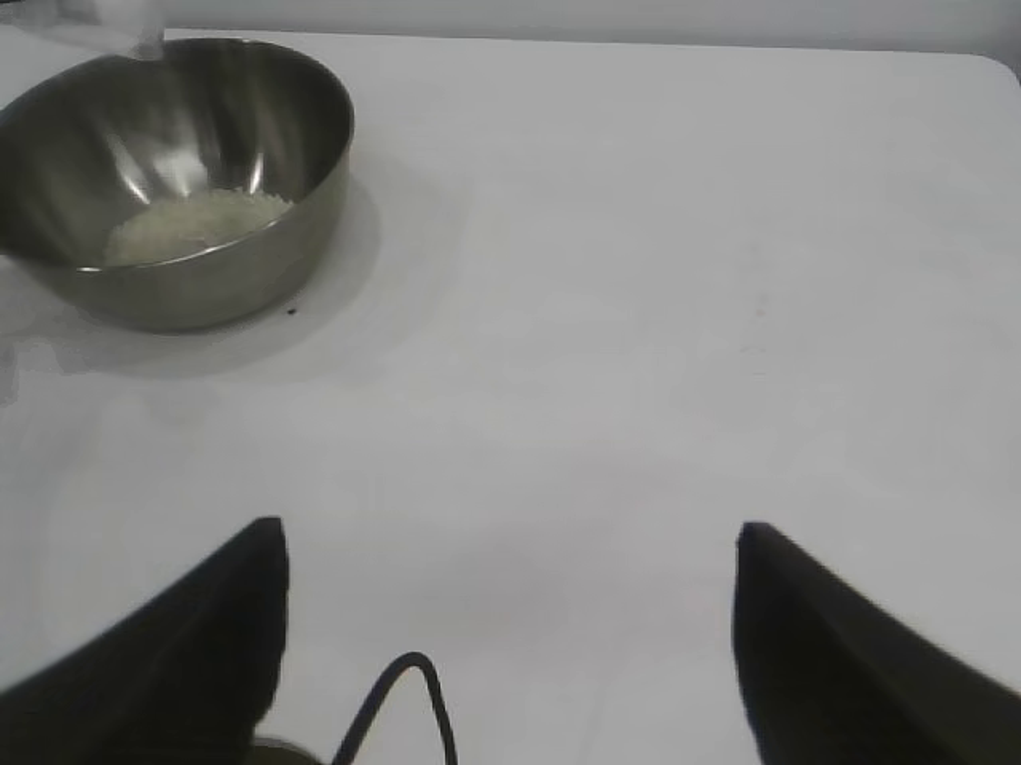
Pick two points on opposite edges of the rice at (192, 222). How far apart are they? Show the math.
True size ≈ 10.4 cm
Edge pixels: (107, 244), (283, 200)
Apparent size = √((283 − 107)² + (244 − 200)²) = 181 px
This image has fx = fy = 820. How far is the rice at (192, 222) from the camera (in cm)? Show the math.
Depth = focal length × true size / apparent size = 820 × 10.4 / 181 = 47.1 cm
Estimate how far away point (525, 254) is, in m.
0.488
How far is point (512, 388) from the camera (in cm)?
42.1
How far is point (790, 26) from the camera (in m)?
0.662
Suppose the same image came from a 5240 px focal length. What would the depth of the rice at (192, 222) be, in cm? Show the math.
Depth = focal length × true size / apparent size = 5240 × 10.4 / 181 = 301.1 cm
